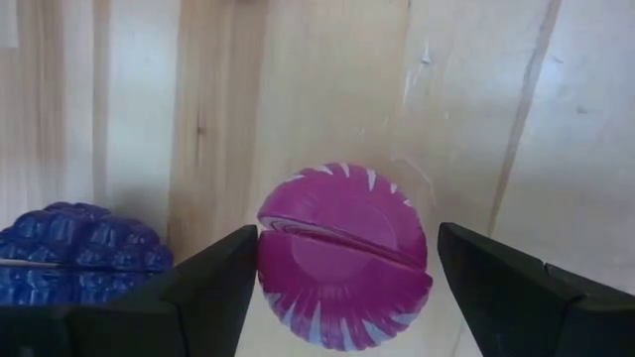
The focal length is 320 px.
What is the direct line distance between the blue-purple berry at (68, 252) and the spot at (592, 30) in cm? Answer in JSON.
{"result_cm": 19}

The spot at (218, 98) or the spot at (592, 30), which one's closer? Answer in JSON.
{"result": "spot at (592, 30)"}

The spot at (382, 206) and the spot at (66, 215): distance in cm? Answer in JSON.
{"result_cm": 12}

Estimate how far from the lens the blue-purple berry at (68, 252) is. Use cm. Answer in JSON.
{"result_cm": 12}

Give me the direct distance from the spot at (413, 106) to the spot at (218, 98). Use cm. Answer in JSON.
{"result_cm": 8}

How far away does the spot at (413, 106) sit from the point where this was shot in cm? Answer in JSON.
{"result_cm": 11}

The spot at (382, 206) is less than 17 cm from camera, true? Answer in JSON.
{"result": true}

Give me the depth of the spot at (211, 256). Use cm. Answer in JSON.
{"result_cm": 8}

